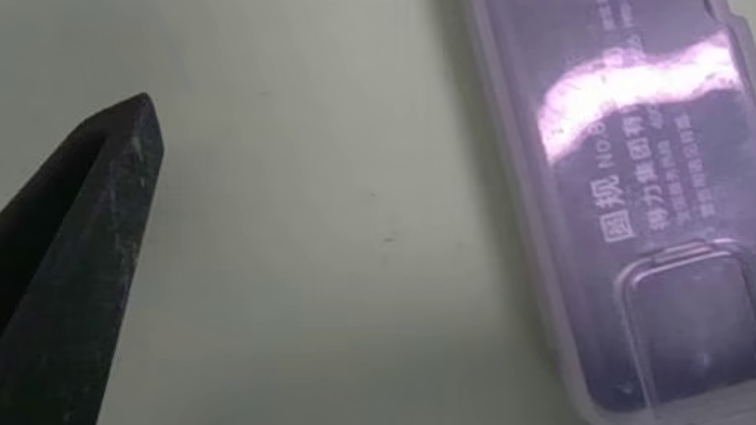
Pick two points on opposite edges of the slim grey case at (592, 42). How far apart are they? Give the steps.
True span ≈ 3.4 cm
Edge pixels: (484, 73), (727, 4)
Span in pixels = √((727 − 484)² + (73 − 4)²) = 253 px
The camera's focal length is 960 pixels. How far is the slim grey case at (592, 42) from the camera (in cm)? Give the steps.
Distance from the camera = focal length × true span ÷ span in pixels = 960 × 3.4 ÷ 253 = 12.9 cm
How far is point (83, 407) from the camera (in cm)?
9.5
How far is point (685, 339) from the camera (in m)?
0.123
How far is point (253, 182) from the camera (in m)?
0.141
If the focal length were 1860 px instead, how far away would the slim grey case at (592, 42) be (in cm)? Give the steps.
Distance from the camera = focal length × true span ÷ span in pixels = 1860 × 3.4 ÷ 253 = 25.0 cm
